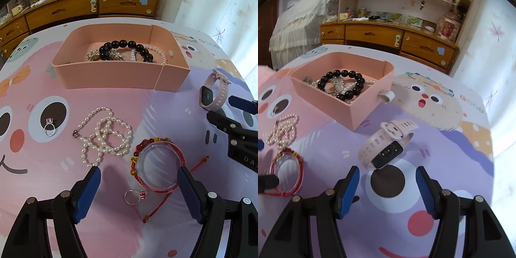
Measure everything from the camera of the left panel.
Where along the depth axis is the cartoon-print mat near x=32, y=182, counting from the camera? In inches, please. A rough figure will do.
5 inches

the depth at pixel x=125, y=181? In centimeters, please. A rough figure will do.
13 centimeters

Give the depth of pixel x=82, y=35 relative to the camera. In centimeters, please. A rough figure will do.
19 centimeters

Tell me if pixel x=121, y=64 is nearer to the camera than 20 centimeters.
Yes

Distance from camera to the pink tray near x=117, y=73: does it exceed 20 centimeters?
No

